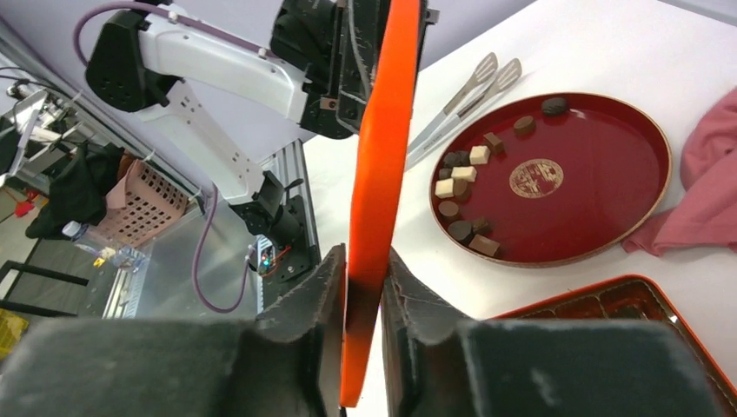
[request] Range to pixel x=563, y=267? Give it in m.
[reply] 0.443 m or so.
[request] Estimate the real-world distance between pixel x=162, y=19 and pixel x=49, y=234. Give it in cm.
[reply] Around 72.3 cm, point to point.
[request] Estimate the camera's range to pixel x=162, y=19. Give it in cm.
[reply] It's roughly 39.5 cm from the lens.
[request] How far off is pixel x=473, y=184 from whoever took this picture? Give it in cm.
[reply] Pixel x=473, y=184 sits about 57.6 cm away.
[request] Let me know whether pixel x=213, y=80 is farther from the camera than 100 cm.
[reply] No
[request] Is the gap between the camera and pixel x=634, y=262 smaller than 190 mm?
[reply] No
